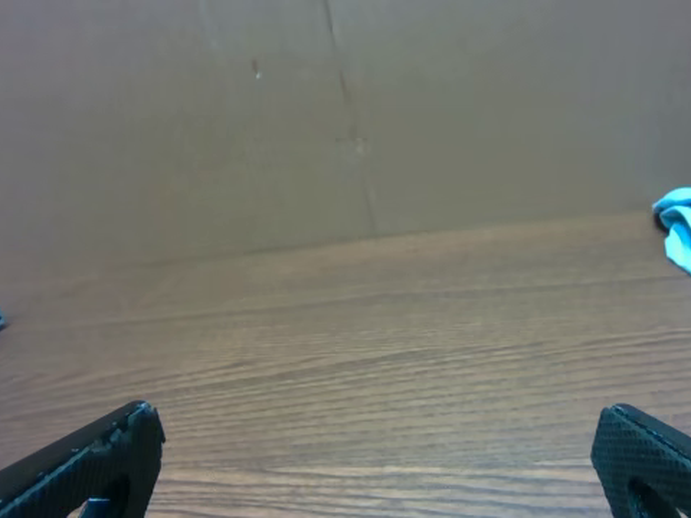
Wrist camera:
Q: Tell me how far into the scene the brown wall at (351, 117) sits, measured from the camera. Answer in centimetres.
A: 57.4 cm
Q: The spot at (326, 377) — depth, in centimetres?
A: 40.3 cm
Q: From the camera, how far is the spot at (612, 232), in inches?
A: 20.6 in
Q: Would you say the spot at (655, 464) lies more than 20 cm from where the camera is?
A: nope
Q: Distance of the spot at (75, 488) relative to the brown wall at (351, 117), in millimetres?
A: 545 mm
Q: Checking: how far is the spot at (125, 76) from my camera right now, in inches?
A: 23.5 in
